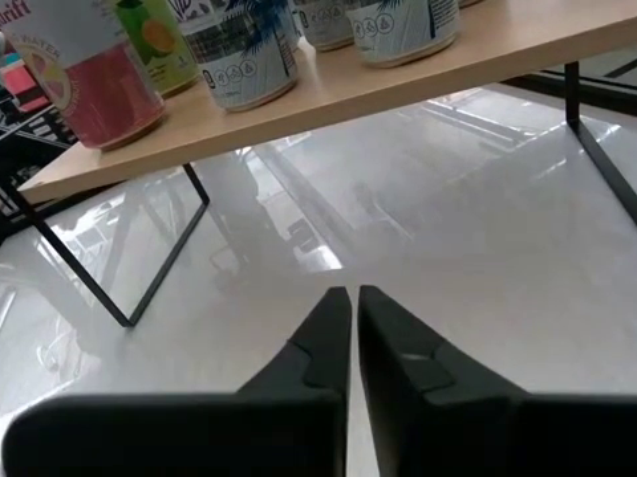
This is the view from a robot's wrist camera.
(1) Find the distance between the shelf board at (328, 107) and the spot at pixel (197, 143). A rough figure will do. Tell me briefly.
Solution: About 8 cm, straight-line.
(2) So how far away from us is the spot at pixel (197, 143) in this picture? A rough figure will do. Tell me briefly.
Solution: Approximately 25 cm.
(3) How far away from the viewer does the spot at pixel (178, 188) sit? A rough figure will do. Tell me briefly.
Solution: It's roughly 60 cm from the lens.
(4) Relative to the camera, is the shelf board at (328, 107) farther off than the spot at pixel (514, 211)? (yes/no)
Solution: No
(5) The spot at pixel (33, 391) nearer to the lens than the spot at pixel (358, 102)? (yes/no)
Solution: No
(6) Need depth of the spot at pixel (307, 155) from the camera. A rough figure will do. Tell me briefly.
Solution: It's roughly 54 cm from the lens.
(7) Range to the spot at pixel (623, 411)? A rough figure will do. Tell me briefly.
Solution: Approximately 4 cm.
